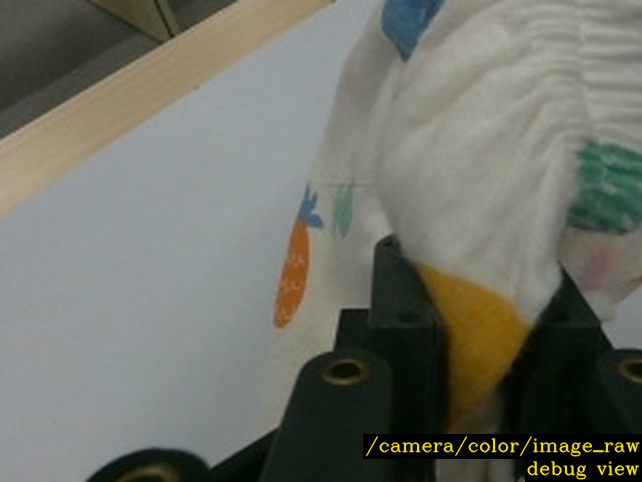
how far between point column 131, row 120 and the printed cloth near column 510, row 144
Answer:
roughly 36.5 centimetres
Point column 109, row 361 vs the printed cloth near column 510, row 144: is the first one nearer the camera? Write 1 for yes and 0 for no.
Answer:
0
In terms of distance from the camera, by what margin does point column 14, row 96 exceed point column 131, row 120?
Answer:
roughly 140.5 centimetres
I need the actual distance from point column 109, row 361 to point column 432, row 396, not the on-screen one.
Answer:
roughly 21.1 centimetres
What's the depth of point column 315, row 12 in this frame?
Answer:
roughly 45.0 centimetres
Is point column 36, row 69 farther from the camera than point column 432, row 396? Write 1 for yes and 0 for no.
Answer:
1
